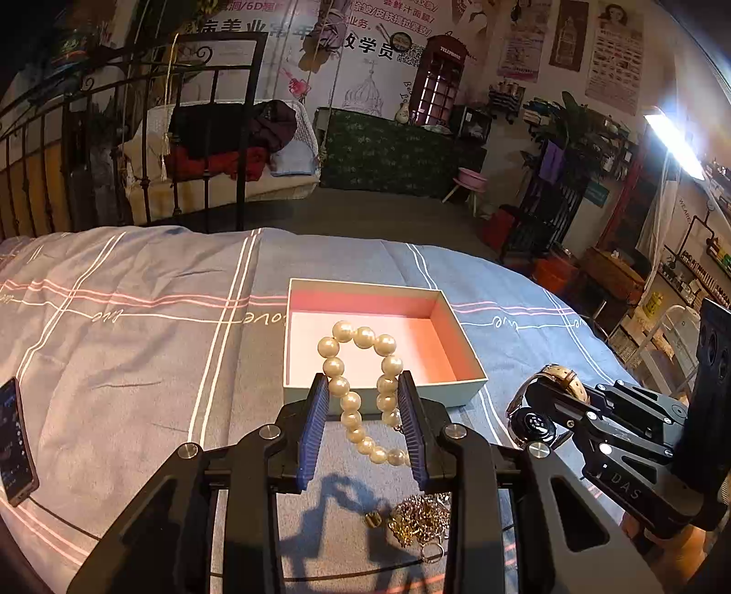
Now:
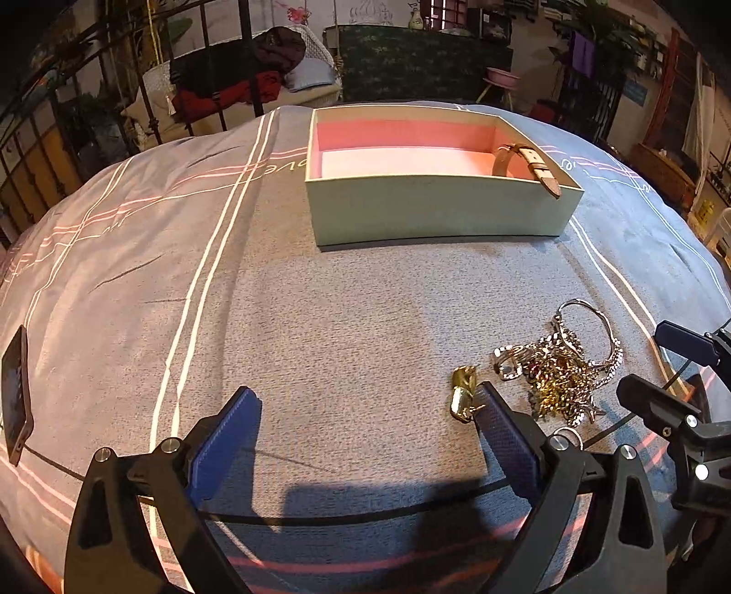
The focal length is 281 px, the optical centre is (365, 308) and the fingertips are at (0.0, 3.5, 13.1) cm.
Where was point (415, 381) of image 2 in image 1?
[342, 512]
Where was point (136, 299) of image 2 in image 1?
[144, 417]
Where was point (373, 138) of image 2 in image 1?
[334, 306]
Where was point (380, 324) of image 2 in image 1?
[324, 479]
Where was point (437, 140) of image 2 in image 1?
[387, 309]
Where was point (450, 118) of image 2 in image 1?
[400, 293]
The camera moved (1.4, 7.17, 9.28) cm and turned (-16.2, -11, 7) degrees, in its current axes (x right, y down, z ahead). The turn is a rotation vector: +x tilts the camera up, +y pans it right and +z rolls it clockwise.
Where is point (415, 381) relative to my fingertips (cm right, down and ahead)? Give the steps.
Same point in image 1: (342, 512)
Lens distortion: too large to triangulate
Depth by eye ≈ 12.0 cm
Right of the camera = (x - centre x) × depth / focal length = (415 - 365) × 12.0 / 281 = 2.1 cm
Down from the camera = (y - centre y) × depth / focal length = (381 - 308) × 12.0 / 281 = 3.1 cm
From the fingertips = (right, down, depth) - fingertips = (2.1, 3.1, 12.0) - (0.0, 3.5, 13.1) = (2.1, -0.4, -1.1) cm
Would closing now pinch that exact spot? maybe
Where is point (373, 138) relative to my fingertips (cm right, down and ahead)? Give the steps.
Same point in image 1: (334, 306)
Lens distortion: too large to triangulate
Depth by eye ≈ 25.0 cm
Right of the camera ≈ 0.9 cm
Down from the camera ≈ -17.3 cm
From the fingertips = (right, down, depth) - fingertips = (0.9, -17.3, 25.0) - (0.0, 3.5, 13.1) = (0.9, -20.8, 11.9) cm
Would closing now pinch that exact spot? no
